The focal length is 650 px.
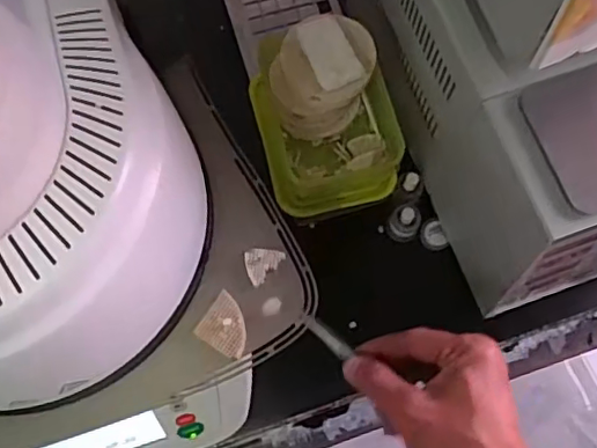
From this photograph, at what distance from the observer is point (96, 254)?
0.338 meters

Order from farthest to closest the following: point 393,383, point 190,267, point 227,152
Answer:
point 227,152 → point 190,267 → point 393,383

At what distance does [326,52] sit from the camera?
20.20 inches

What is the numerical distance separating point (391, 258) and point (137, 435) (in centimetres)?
28.0

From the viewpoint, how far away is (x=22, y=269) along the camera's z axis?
325 millimetres

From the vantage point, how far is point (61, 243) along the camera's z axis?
1.086 ft

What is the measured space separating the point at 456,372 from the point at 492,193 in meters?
0.156

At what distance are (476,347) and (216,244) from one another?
202 mm

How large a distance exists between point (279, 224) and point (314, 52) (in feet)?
0.460

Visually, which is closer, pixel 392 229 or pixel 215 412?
pixel 215 412

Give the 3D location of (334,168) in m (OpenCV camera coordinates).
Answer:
(0.031, -0.048, 0.554)

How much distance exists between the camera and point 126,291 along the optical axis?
1.441 ft

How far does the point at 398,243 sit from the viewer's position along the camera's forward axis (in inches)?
24.80

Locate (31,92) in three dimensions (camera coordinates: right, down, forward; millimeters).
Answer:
(-130, -64, 317)

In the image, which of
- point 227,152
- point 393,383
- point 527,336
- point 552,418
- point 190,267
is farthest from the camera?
point 552,418

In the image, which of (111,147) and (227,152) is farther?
(227,152)

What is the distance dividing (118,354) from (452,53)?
0.321 metres

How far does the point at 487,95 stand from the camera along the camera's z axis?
455mm

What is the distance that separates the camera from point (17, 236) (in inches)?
12.87

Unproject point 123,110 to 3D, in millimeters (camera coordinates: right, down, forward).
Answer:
(-97, -62, 358)

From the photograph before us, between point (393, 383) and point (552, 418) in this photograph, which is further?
point (552, 418)

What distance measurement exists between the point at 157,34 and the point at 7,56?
0.215 metres

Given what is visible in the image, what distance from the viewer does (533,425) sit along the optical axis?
1282 mm
